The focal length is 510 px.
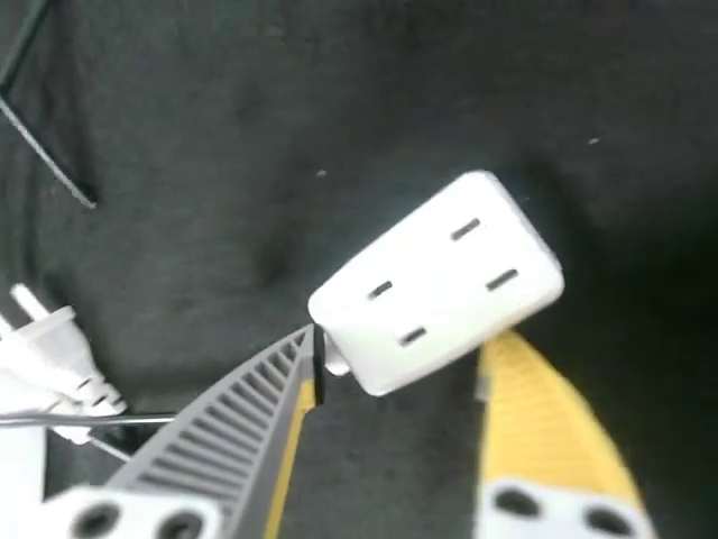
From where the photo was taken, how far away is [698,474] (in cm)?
10.4

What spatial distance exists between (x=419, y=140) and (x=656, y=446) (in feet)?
0.269

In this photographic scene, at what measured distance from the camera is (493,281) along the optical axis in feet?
0.346

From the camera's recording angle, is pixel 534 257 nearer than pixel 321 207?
Yes

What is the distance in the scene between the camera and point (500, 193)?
4.06 inches

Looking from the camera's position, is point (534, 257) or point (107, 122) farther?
point (107, 122)

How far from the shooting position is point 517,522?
7.2cm

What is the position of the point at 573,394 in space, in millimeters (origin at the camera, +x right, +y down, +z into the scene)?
(44, 25, 99)

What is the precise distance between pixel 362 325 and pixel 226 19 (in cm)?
8.3

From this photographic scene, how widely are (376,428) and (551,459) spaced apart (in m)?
0.052

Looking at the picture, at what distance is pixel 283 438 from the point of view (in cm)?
9.9

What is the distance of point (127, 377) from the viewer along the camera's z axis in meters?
0.155

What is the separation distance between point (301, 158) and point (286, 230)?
18 millimetres

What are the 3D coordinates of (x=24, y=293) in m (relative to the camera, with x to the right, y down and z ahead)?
(-0.097, 0.009, 0.153)

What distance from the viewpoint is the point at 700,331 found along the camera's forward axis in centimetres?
10.1

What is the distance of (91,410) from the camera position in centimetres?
15.1

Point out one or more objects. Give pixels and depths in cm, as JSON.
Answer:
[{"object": "white outlet socket block", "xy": [438, 282], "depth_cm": 10.9}, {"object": "loose two-prong plug", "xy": [51, 349], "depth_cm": 14.7}]
